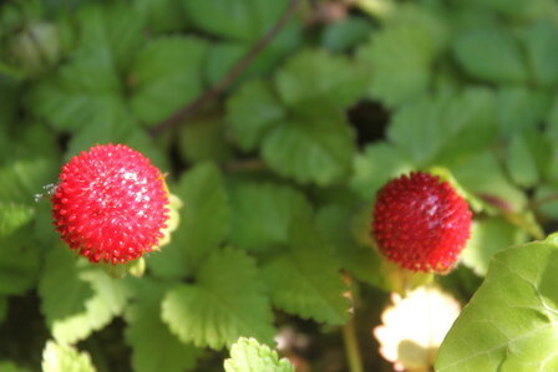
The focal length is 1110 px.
Question: Could you estimate how far the mock strawberry at [111, 204] is from the camera, in m? Just the number.
Answer: 0.111

Question: Tell me the width of the mock strawberry at [111, 204] in the real world. (in m) Just the number.
Answer: 0.012

